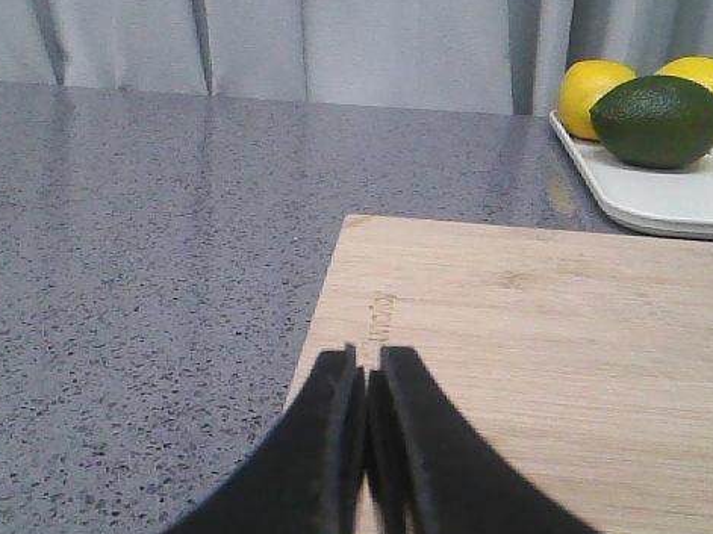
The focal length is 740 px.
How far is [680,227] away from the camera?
0.408 meters

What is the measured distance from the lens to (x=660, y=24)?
654 mm

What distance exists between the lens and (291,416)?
0.322 ft

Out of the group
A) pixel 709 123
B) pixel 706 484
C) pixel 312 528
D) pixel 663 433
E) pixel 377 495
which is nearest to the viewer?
pixel 312 528

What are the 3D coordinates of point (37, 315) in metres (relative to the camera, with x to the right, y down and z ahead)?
(-0.131, 0.020, 0.309)

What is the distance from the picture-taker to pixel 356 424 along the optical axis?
0.360 ft

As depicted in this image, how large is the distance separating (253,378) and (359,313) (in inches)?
1.90

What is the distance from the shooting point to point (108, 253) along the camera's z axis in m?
0.366

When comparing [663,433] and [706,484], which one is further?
[663,433]

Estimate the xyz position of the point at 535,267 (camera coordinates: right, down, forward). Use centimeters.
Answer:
(8.1, 0.0, 33.8)

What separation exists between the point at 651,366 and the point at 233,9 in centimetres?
49.1

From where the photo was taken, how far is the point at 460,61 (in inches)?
25.54

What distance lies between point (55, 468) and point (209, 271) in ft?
0.451

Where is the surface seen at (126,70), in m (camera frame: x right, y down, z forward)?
(-0.205, -0.176, 0.659)

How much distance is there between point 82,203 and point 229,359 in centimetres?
19.1

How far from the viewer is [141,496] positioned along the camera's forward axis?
219 mm

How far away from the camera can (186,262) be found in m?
0.361

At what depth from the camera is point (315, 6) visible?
24.77 inches

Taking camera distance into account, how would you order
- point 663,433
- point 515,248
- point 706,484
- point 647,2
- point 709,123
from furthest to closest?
1. point 647,2
2. point 709,123
3. point 515,248
4. point 663,433
5. point 706,484

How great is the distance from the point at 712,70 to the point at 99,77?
1.691ft

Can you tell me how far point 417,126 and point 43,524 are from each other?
18.35 inches

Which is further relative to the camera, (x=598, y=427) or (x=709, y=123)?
(x=709, y=123)

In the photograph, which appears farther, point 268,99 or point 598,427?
point 268,99
